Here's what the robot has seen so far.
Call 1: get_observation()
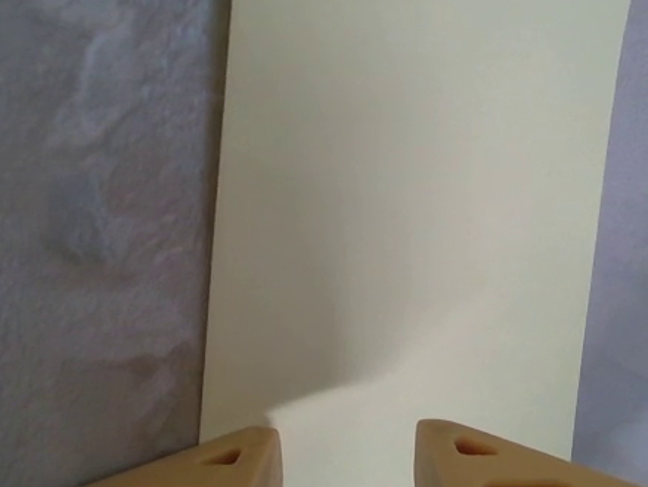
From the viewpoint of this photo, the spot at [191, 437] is 83 millimetres away.
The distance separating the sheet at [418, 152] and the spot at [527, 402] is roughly 95 millimetres.
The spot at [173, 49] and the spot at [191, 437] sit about 53 millimetres from each other.
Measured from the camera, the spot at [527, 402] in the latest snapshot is 157 millimetres away.
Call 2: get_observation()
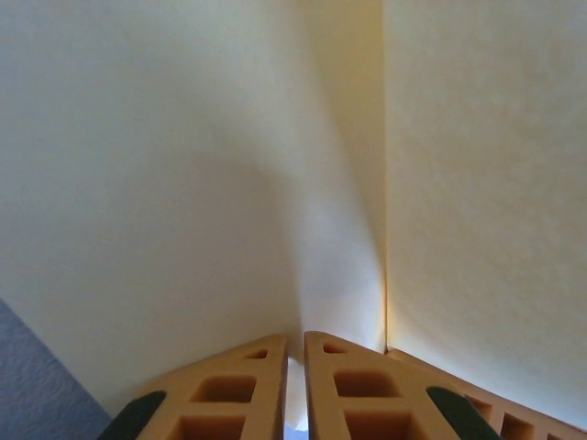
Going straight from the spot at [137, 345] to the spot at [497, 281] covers 92 millimetres.
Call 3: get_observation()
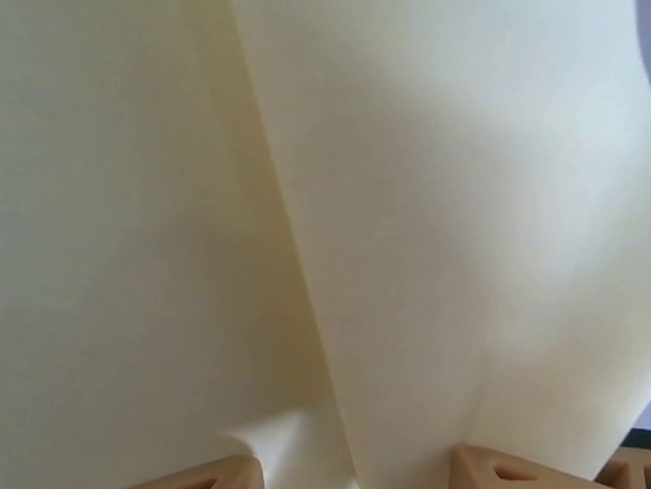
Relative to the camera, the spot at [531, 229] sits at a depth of 106 millimetres.
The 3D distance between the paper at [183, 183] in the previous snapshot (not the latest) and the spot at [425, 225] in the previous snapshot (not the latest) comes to 71 millimetres.
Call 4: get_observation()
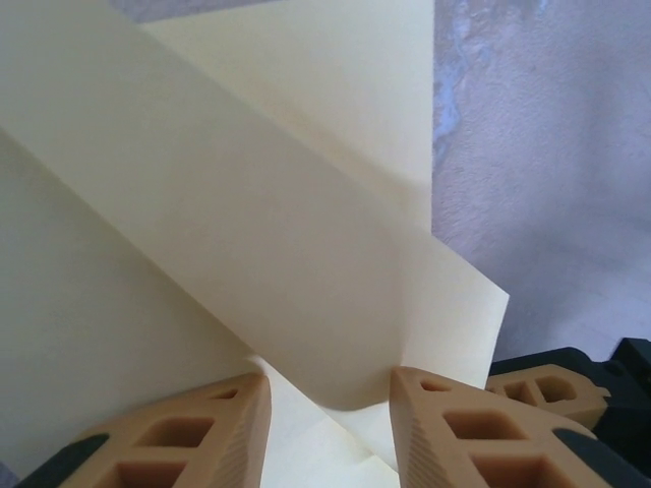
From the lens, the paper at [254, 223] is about 70 millimetres away.
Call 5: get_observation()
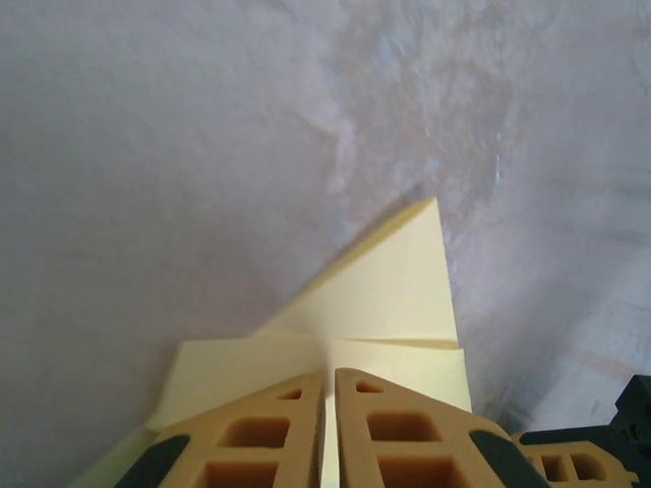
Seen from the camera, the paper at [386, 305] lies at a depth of 105 millimetres.
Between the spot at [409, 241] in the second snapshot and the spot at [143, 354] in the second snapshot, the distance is 77 millimetres.
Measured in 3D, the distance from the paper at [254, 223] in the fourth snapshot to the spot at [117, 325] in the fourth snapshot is 29 millimetres.
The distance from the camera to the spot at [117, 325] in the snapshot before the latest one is 67 millimetres.
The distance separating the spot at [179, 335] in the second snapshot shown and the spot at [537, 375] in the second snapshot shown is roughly 101 millimetres.
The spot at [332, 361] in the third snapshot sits 94 millimetres from the camera.
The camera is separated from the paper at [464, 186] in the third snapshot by 95 millimetres.
